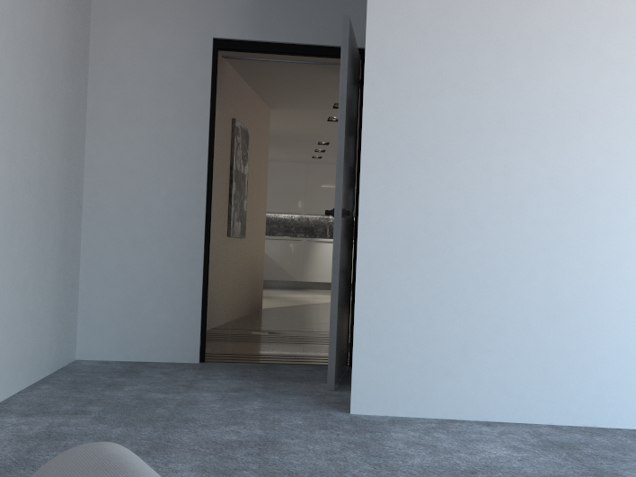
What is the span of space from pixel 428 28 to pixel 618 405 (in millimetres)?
1935

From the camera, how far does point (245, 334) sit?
6.89 metres

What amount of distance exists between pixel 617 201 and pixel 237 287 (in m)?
5.36

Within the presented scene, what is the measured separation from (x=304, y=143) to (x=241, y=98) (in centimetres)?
475

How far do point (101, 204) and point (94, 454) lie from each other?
3943mm

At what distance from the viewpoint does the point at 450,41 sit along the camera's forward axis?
3641 millimetres

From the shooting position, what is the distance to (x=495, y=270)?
11.8 feet

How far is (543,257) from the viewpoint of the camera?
358 cm

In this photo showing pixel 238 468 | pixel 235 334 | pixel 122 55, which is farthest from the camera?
pixel 235 334

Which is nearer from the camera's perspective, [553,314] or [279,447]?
[279,447]

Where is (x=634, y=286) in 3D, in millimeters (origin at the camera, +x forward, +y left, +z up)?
(3533, -1442, -217)

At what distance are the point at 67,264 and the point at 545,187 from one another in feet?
9.22

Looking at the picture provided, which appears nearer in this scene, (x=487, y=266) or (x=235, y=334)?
(x=487, y=266)

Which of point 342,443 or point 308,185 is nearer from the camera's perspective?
point 342,443

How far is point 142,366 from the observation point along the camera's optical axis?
4854 millimetres

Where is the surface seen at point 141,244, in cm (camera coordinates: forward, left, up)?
(508, 112, -4)

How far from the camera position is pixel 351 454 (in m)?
2.91

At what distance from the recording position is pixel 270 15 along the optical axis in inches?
203

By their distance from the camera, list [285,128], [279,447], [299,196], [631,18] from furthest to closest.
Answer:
1. [299,196]
2. [285,128]
3. [631,18]
4. [279,447]

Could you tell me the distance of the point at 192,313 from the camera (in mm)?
5092

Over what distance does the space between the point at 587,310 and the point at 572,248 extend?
29cm

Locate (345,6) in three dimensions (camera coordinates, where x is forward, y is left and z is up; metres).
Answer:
(5.18, -0.18, 1.51)

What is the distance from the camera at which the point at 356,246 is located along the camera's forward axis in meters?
5.18
